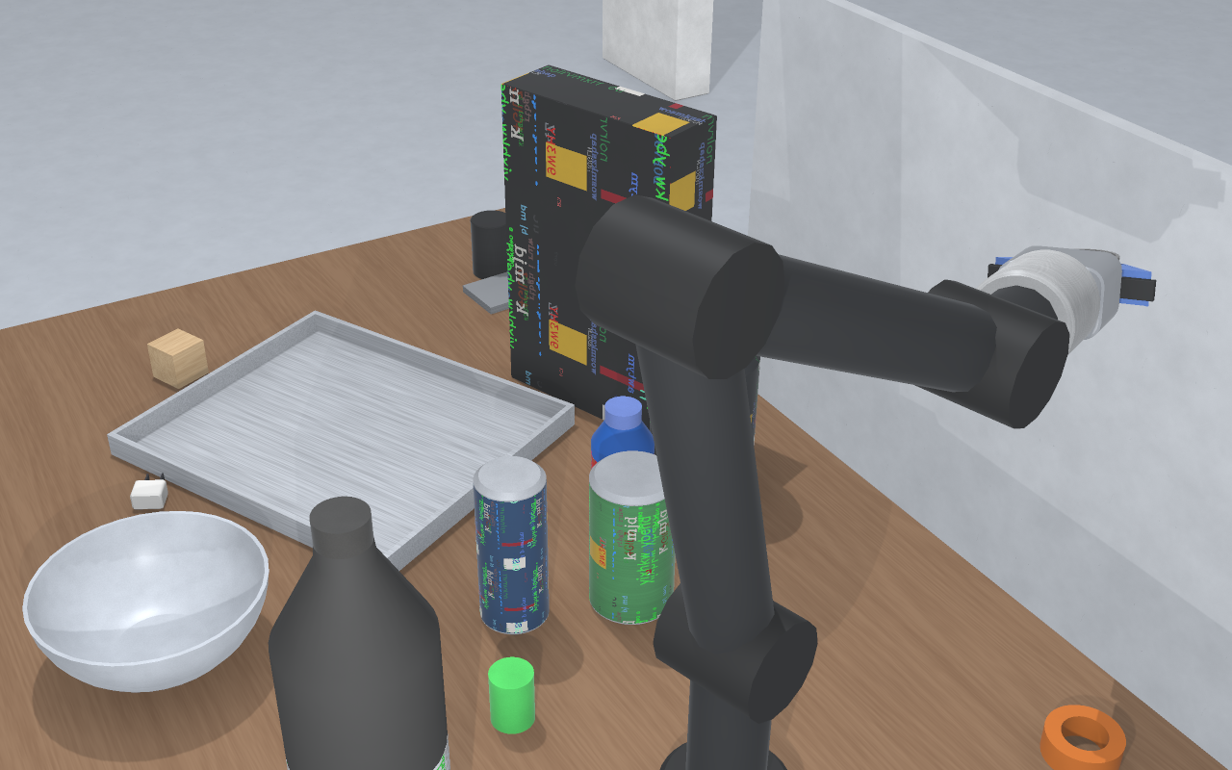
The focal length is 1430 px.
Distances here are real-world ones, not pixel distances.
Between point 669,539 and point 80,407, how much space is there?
61.7 cm

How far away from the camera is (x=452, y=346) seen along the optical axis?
56.80 inches

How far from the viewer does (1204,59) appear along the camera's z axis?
4.232m

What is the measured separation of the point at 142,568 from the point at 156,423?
0.766 ft

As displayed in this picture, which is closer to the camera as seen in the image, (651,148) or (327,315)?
(651,148)

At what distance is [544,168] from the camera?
4.074ft

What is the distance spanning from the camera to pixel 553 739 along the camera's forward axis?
995 mm

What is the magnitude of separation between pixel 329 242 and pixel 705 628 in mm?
2500

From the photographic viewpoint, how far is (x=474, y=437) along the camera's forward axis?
1301 mm

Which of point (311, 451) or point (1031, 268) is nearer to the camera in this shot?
point (1031, 268)

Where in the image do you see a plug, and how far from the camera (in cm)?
(149, 494), 120.2 cm

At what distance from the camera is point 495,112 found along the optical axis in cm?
382.9

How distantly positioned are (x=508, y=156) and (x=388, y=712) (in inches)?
25.83

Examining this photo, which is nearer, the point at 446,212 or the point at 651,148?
the point at 651,148

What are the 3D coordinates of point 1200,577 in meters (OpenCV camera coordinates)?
(0.582, 0.192, 1.422)

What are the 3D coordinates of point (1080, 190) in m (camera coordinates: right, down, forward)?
(0.461, -0.194, 1.420)

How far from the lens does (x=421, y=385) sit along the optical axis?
54.10 inches

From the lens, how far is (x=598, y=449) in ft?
3.797

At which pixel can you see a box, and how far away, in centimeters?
(558, 202), 124.8 centimeters
